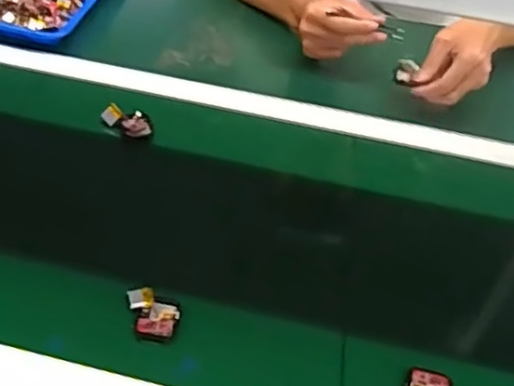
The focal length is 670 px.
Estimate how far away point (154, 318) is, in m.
0.598
